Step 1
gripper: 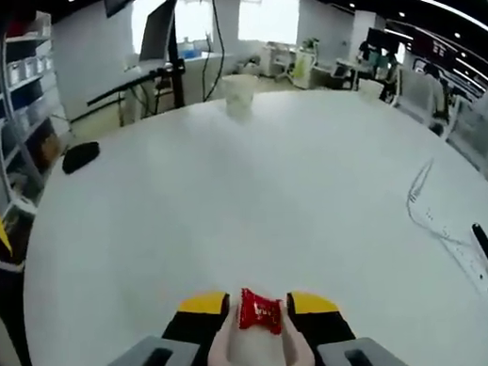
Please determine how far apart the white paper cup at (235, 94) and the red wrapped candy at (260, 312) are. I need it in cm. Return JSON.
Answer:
{"estimate_cm": 39.4}
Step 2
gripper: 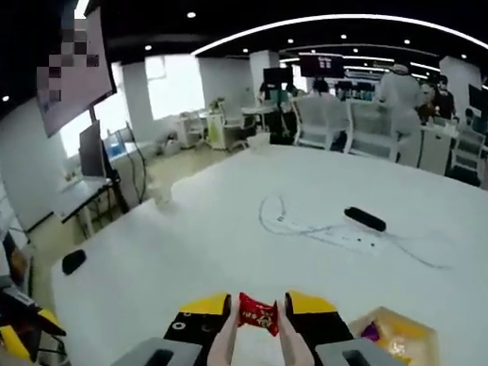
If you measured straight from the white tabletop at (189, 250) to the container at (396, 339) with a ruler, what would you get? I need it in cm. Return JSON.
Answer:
{"estimate_cm": 44.1}
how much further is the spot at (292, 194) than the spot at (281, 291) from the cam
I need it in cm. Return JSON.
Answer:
{"estimate_cm": 29.3}
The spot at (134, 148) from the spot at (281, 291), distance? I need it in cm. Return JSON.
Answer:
{"estimate_cm": 232.3}
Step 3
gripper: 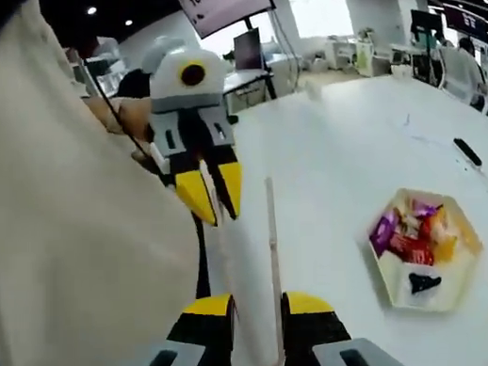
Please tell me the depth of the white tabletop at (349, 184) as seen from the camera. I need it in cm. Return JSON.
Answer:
{"estimate_cm": 34.2}
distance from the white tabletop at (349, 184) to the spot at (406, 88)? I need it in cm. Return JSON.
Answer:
{"estimate_cm": 75.6}
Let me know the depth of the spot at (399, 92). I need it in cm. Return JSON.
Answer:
{"estimate_cm": 60.4}
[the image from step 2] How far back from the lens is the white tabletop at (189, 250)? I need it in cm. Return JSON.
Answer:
{"estimate_cm": 42.4}
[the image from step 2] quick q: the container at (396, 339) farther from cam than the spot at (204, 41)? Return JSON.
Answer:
{"estimate": false}
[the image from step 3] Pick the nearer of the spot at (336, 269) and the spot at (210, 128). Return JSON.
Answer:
{"estimate": "spot at (210, 128)"}
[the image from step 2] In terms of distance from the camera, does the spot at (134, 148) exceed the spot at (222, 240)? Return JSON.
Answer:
{"estimate": true}
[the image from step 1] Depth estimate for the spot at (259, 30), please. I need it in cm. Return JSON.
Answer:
{"estimate_cm": 370.8}
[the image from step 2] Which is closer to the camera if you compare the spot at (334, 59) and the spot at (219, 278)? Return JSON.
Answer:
{"estimate": "spot at (219, 278)"}
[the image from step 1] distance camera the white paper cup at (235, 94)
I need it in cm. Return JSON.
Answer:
{"estimate_cm": 39.6}
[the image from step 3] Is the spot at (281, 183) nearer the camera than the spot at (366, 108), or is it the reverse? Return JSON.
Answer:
{"estimate": "spot at (281, 183)"}
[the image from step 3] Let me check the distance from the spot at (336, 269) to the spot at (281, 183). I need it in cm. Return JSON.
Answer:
{"estimate_cm": 21.5}
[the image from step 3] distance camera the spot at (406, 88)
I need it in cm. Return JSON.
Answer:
{"estimate_cm": 61.6}
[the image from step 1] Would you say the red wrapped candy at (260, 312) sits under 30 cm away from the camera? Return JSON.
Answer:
{"estimate": true}
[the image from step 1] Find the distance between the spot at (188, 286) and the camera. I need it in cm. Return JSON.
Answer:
{"estimate_cm": 15.5}
